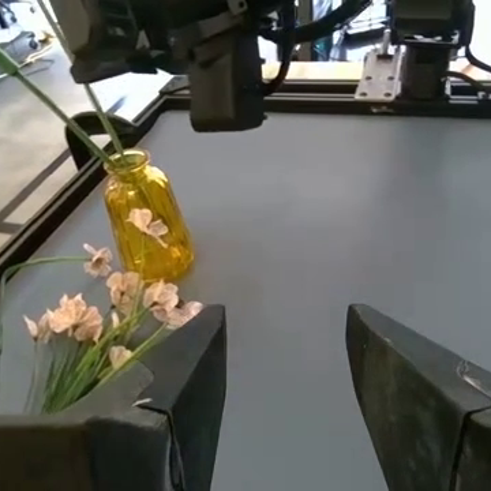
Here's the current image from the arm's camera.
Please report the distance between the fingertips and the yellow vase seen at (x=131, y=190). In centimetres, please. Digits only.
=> 26.6
